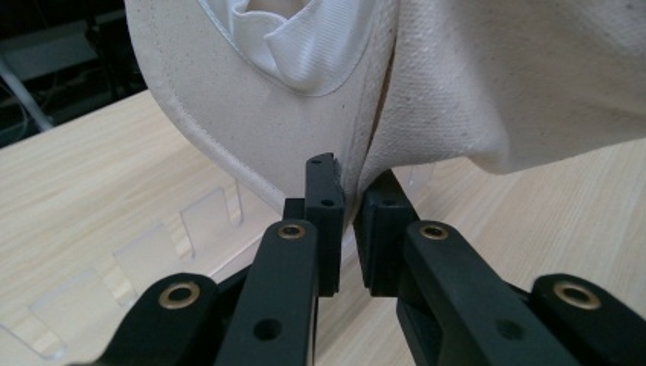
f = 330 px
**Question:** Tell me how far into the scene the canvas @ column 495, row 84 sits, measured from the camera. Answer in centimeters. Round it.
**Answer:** 8

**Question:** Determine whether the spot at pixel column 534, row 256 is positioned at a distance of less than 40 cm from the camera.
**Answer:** Yep.

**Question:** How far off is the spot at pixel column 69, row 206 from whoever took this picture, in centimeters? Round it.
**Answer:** 28

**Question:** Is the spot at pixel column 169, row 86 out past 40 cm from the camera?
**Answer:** Nope.

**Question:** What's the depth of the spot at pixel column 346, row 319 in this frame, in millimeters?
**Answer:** 211

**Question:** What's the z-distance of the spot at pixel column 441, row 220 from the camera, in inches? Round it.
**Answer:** 10

